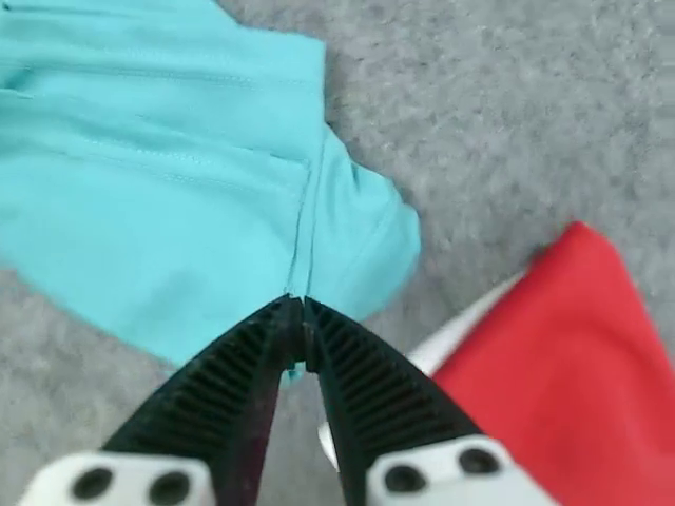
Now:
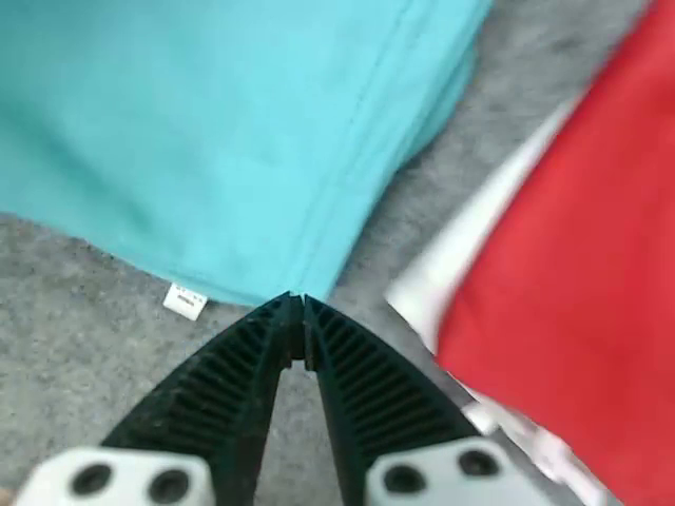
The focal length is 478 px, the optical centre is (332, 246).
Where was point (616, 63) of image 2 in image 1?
[530, 285]
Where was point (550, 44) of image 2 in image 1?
[487, 242]
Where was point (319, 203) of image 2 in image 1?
hidden
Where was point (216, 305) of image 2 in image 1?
hidden
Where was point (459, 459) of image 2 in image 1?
on the gripper
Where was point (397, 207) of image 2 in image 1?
hidden
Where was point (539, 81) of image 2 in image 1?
[474, 267]
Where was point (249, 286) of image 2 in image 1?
hidden
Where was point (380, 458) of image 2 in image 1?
on the gripper
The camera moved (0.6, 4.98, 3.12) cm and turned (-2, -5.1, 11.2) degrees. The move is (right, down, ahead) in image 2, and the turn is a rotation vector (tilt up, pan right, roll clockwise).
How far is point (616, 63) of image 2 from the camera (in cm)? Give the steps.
Same point in image 1: (530, 285)
Lens distortion: small
Corrected for the turn = (530, 285) rotated by (2, 5.1, -11.2) degrees = (584, 225)
Parallax in y = 225 - 63 = 162 px
Pixels from centre = 225 - 246 = -21 px
Depth = (focal length * move down - pixels from centre * move ahead) / parallax = (478 * 4.98 - (-21) * 3.12) / 162 = (2380.44 - (-65.52)) / 162 = 2445.96 / 162 = 15.1 cm
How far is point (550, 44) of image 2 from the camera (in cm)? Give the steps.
Same point in image 1: (487, 242)
Lens distortion: small
Corrected for the turn = (487, 242) rotated by (2, 5.1, -11.2) degrees = (530, 190)
Parallax in y = 190 - 44 = 146 px
Pixels from centre = 190 - 246 = -56 px
Depth = (focal length * move down - pixels from centre * move ahead) / parallax = (478 * 4.98 - (-56) * 3.12) / 146 = (2380.44 - (-174.72)) / 146 = 2555.16 / 146 = 17.5 cm
